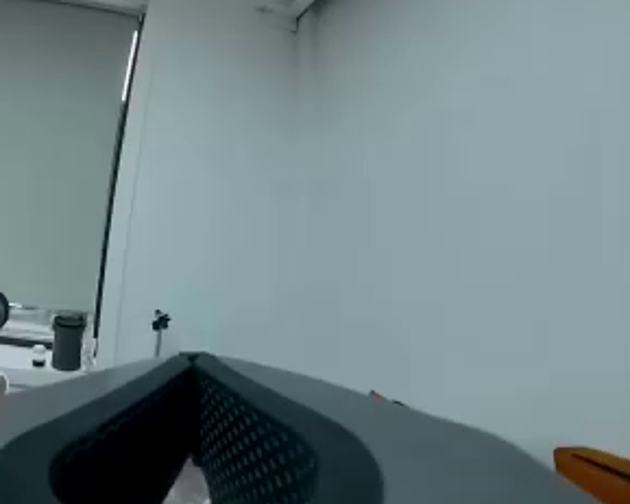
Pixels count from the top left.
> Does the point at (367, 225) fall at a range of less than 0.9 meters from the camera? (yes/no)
No.
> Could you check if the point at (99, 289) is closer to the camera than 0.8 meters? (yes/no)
No.
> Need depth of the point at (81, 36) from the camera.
1.41 meters.
